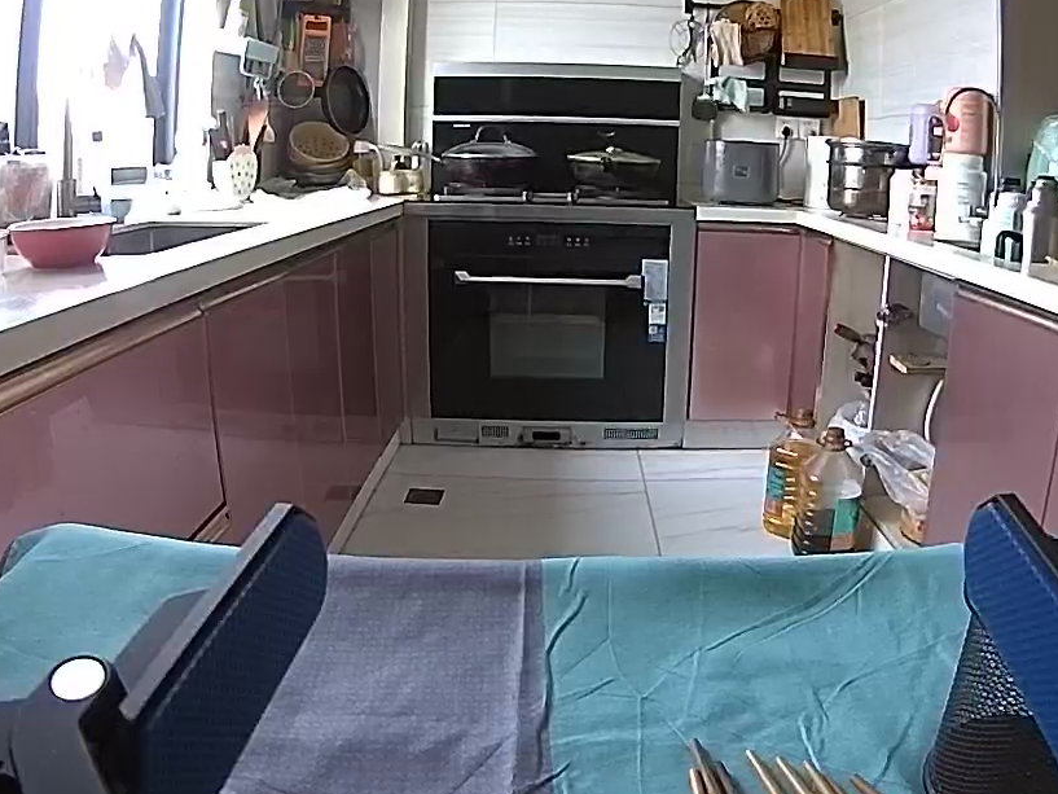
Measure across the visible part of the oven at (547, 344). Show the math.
Physical size ≈ 73.3 cm
Edge pixels: (546, 445), (550, 209)
Size in pixels = √((550 - 546)² + (445 - 209)²) = 236 px
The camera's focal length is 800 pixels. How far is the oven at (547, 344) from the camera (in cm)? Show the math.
Depth = focal length · physical size / size in pixels = 800 · 73.3 / 236 = 248.5 cm
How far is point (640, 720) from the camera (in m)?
0.28
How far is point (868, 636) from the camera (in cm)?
33.9
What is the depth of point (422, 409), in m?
2.41
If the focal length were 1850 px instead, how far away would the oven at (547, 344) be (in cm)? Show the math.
Depth = focal length · physical size / size in pixels = 1850 · 73.3 / 236 = 574.6 cm
